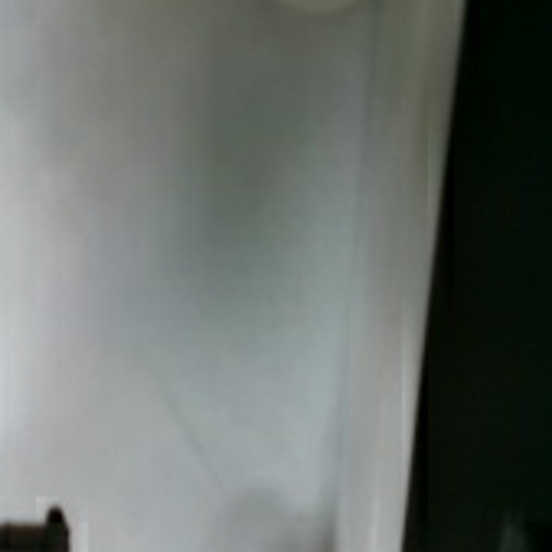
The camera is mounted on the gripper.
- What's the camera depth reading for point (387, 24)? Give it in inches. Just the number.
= 5.2
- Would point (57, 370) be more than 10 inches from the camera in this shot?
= No
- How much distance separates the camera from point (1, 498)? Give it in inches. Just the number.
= 5.5
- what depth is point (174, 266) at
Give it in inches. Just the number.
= 5.4
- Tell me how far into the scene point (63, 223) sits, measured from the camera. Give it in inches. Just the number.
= 5.1
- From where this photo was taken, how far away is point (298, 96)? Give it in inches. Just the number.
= 5.2
